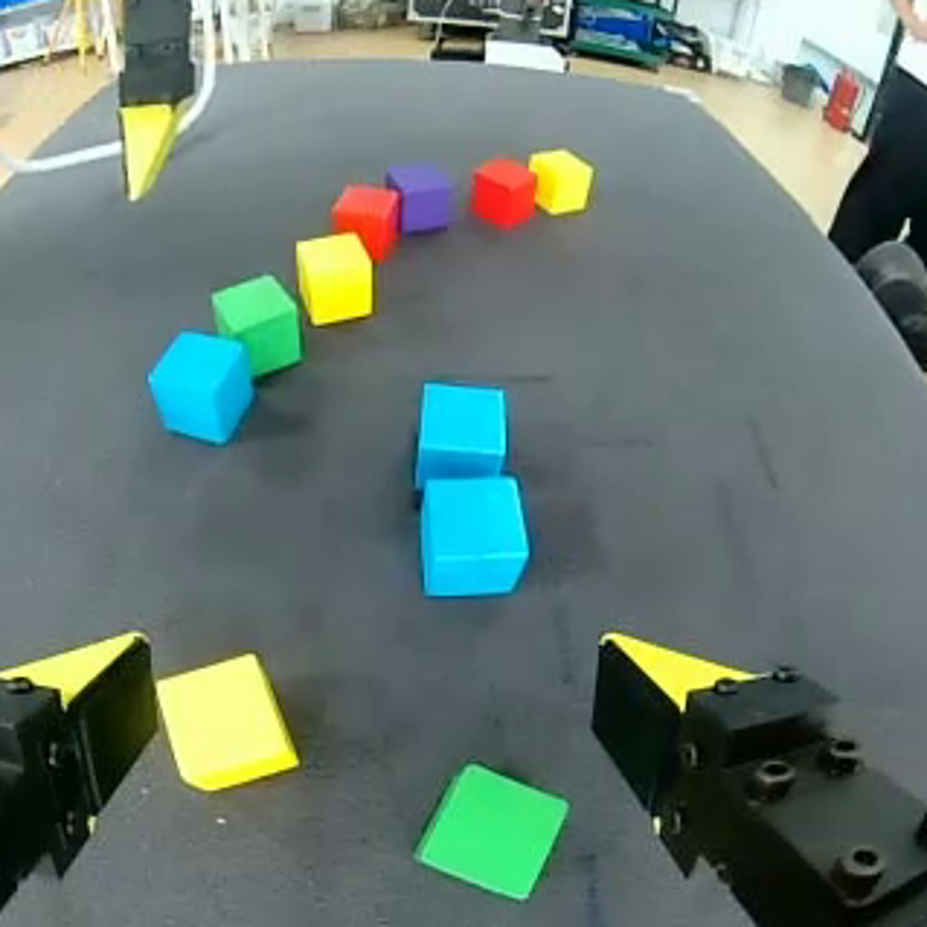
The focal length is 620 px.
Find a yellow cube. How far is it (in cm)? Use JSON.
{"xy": [225, 727], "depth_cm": 14.4}
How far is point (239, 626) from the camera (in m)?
0.193
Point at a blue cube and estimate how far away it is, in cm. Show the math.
Location: (199, 379)
Edge pixels: (188, 433), (214, 337)
Size in pixels = √((214 - 188)² + (433 - 337)²) = 99 px
Actual size ≈ 3.9 cm
Distance from the camera = focal length · actual size / size in pixels = 620 · 3.9 / 99 = 24.4 cm
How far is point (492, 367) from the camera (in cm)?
27.6
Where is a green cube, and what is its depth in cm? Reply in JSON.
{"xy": [489, 835], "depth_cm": 12.8}
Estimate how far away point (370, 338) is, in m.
0.286
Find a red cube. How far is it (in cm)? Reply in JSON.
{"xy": [504, 181], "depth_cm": 33.8}
